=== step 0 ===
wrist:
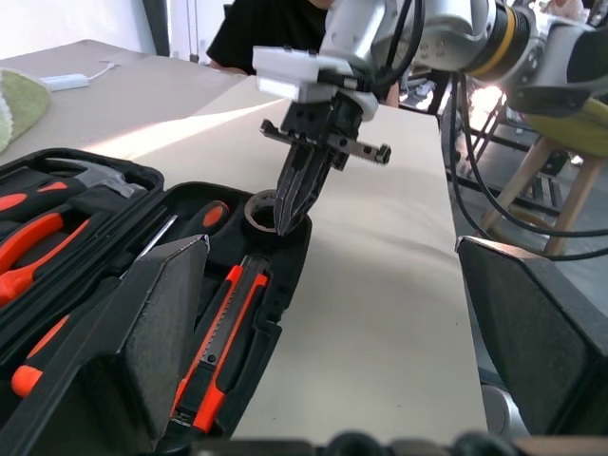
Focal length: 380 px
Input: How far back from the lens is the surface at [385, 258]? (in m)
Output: I'd say 0.330 m.
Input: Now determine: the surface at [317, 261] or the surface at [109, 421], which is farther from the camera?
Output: The surface at [317, 261] is more distant.
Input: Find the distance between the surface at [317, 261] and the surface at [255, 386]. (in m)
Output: It comes to 0.127 m.
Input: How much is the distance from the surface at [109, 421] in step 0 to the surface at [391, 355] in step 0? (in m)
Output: Best guess: 0.214 m.
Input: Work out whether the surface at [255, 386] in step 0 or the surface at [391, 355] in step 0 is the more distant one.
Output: The farther one is the surface at [391, 355] in step 0.
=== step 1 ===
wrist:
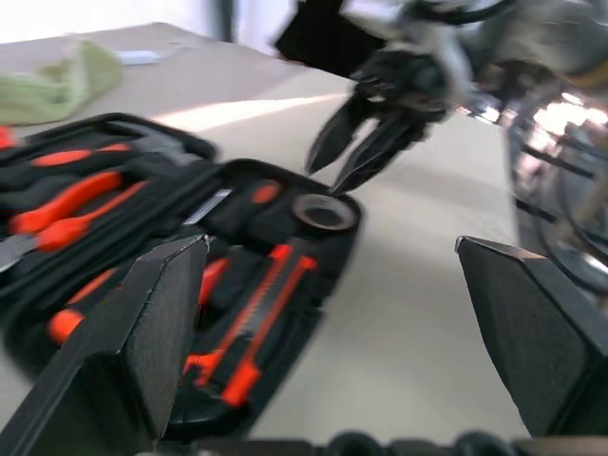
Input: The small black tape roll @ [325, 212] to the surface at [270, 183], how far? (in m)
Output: Somewhere around 0.054 m.
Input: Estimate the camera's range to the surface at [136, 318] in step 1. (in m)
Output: About 0.062 m.
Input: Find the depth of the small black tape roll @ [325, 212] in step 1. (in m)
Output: The camera is 0.298 m from the small black tape roll @ [325, 212] in step 1.
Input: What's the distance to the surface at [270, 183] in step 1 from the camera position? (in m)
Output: It's roughly 0.314 m from the lens.
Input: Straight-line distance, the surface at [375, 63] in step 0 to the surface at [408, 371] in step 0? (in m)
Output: The distance is about 0.211 m.
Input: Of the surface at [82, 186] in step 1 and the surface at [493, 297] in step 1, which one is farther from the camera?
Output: The surface at [82, 186] in step 1 is more distant.
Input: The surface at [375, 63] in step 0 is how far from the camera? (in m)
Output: The depth is 0.263 m.
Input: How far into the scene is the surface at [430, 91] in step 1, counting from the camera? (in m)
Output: Close to 0.240 m.
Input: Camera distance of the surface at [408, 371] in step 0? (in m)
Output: I'd estimate 0.240 m.
